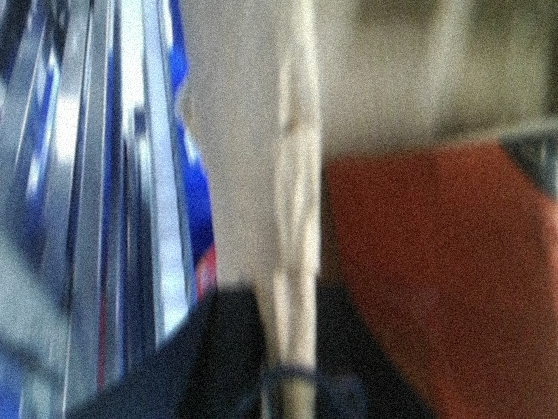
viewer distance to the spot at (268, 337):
9 centimeters.
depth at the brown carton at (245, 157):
10 centimeters.
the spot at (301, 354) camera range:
8 centimeters.
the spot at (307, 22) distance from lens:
7 centimeters.
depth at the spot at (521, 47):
30 centimeters.
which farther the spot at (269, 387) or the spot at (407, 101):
The spot at (407, 101).
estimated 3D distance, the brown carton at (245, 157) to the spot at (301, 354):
5 centimeters.
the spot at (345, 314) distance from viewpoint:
9 centimeters.
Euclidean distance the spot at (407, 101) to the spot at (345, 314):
23 centimeters.
